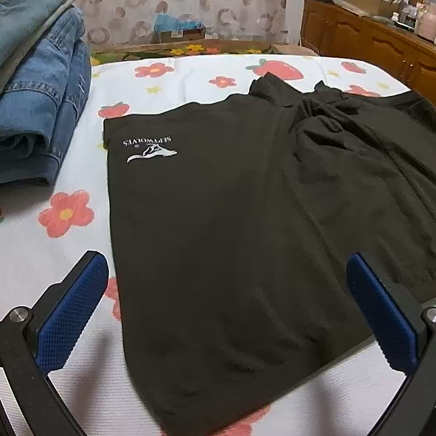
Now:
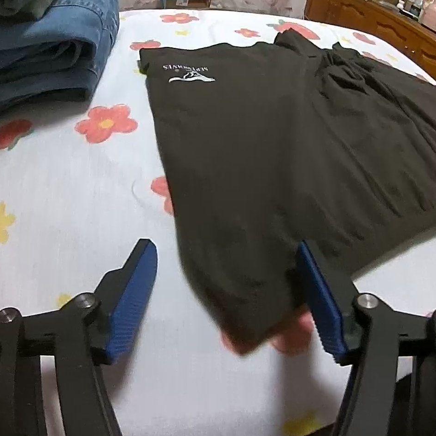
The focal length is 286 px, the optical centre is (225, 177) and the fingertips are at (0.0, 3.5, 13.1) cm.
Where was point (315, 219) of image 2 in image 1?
[257, 326]
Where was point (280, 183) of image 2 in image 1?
[227, 283]
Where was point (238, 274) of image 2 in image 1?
[171, 385]
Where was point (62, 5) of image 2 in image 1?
[14, 90]
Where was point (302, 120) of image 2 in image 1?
[264, 198]
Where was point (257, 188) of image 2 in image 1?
[203, 290]
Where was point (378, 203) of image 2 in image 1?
[340, 294]
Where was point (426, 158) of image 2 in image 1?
[412, 219]
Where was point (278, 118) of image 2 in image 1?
[239, 196]
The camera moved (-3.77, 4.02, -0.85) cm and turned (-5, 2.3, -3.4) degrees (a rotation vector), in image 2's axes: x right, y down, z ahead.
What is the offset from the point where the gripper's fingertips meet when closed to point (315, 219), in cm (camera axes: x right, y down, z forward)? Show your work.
Match in image 1: (257, 326)
Lens distortion: too large to triangulate
Depth by eye: about 14.2 cm
Right of the camera: about 4.6 cm
Down from the camera: about 2.2 cm
From the fingertips = (right, down, depth) - fingertips = (4.6, 2.2, 14.2) - (0.0, 3.5, 13.1) = (4.6, -1.3, 1.1) cm
If I closed now, would that point be between the fingertips? maybe
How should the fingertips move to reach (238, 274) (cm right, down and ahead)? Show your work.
Match in image 1: (171, 385)
Lens distortion: too large to triangulate
Depth by eye: about 11.8 cm
Right of the camera: about 0.5 cm
Down from the camera: about 4.2 cm
From the fingertips = (right, down, depth) - fingertips = (0.5, 4.2, 11.8) - (0.0, 3.5, 13.1) = (0.5, 0.7, -1.3) cm
If I closed now, would that point be between the fingertips? yes
